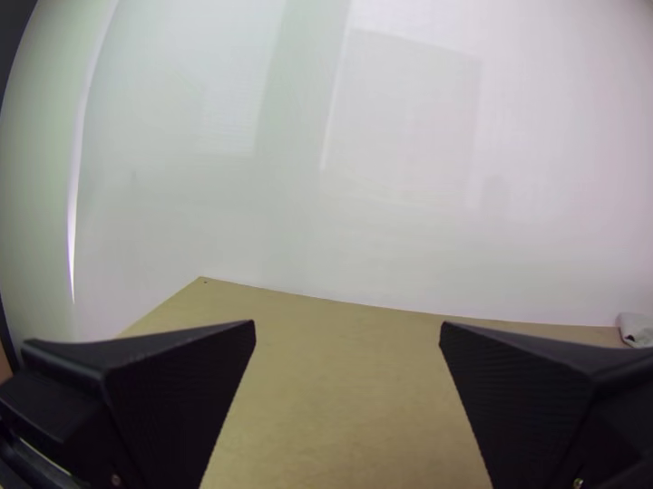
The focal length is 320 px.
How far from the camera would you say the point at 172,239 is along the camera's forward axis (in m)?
0.58

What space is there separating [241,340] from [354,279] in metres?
0.49

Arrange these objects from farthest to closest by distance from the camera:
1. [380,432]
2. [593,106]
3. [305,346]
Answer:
1. [593,106]
2. [305,346]
3. [380,432]

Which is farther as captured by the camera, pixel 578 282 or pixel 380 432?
pixel 578 282

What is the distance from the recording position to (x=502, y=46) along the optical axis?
0.47 meters

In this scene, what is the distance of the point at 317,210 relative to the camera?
1.831ft

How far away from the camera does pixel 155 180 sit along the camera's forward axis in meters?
0.55

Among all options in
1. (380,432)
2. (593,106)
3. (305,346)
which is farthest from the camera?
(593,106)

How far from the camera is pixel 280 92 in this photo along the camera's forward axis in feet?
1.69

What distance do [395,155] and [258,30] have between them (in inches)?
14.33

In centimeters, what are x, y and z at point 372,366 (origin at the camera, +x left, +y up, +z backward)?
(-5.5, -15.1, -36.5)

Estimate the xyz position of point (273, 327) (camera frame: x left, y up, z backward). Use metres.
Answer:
(0.077, -0.118, -0.434)

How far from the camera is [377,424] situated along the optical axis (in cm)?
25.9

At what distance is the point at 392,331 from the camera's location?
47.2 cm

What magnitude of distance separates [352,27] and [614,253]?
807 millimetres

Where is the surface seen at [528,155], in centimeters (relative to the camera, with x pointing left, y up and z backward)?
(-40.2, 18.3, -51.8)

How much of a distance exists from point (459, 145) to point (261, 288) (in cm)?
45.5

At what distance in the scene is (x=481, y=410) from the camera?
0.07 metres

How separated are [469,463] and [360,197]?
0.45 meters

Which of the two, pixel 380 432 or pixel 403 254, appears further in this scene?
pixel 403 254

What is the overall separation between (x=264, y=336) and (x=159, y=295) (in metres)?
0.33

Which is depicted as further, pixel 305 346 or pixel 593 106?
pixel 593 106

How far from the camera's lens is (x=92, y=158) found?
548 millimetres
